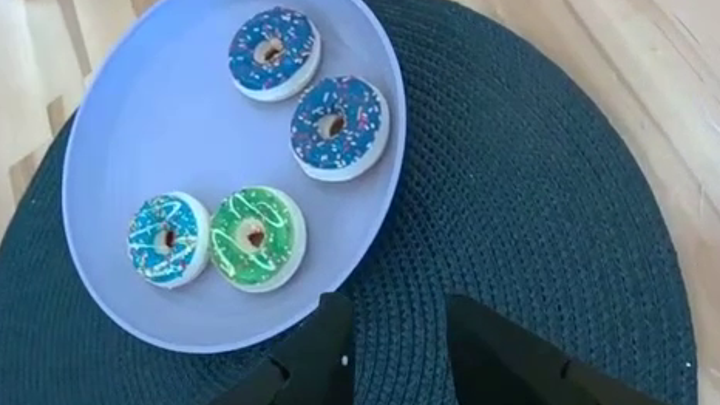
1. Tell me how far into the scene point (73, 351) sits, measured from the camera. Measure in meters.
I'd say 0.274 m.
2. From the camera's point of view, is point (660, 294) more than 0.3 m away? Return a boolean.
False
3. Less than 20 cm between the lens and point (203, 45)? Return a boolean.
False
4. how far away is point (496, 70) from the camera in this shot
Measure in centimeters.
I'd say 22.9 cm.
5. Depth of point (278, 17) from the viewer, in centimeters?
Estimated at 25.6 cm.
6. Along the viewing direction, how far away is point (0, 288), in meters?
Point (0, 288) sits about 0.304 m away.
